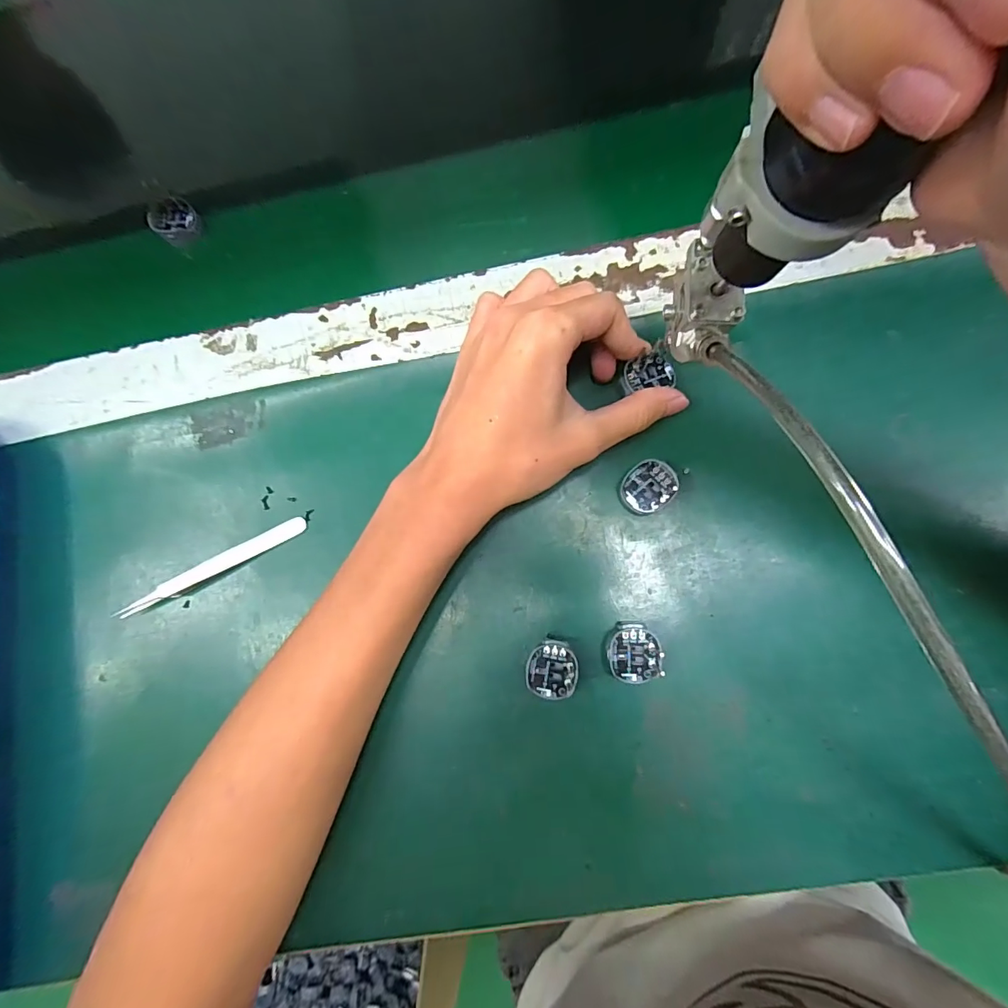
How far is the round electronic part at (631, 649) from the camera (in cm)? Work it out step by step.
Edge pixels: (635, 622), (635, 684)
Actual span across the view ≈ 3.1 cm
Apparent span = 684 - 622 = 62 px
Focal length ≈ 470 px
Distance = focal length · actual span / apparent span = 470 · 3.1 / 62 = 23.5 cm
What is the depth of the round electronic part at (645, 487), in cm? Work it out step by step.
Edge pixels: (623, 505), (673, 469)
Actual span across the view ≈ 3.2 cm
Apparent span = √((673 - 623)² + (505 - 469)²) = 62 px
Distance = focal length · actual span / apparent span = 470 · 3.2 / 62 = 24.3 cm
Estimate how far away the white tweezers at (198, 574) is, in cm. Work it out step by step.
Edge pixels: (114, 616), (307, 520)
Actual span across the view ≈ 12.0 cm
Apparent span = √((307 - 114)² + (616 - 520)²) = 216 px
Distance = focal length · actual span / apparent span = 470 · 12.0 / 216 = 26.1 cm
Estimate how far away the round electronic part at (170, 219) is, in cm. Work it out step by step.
Edge pixels: (146, 222), (202, 222)
Actual span across the view ≈ 3.7 cm
Apparent span = 202 - 146 = 56 px
Distance = focal length · actual span / apparent span = 470 · 3.7 / 56 = 31.1 cm
